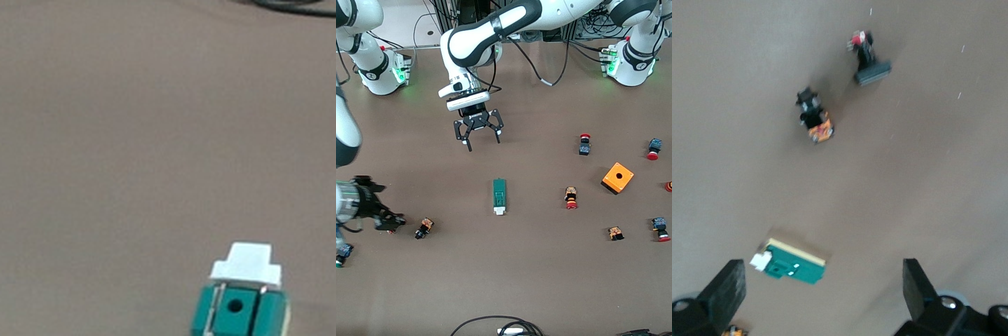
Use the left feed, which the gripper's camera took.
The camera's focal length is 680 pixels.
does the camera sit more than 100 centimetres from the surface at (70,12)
No
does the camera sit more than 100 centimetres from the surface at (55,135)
No
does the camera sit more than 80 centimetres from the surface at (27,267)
No
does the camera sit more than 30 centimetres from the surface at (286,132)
Yes
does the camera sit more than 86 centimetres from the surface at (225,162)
No
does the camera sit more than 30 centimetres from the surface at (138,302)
Yes
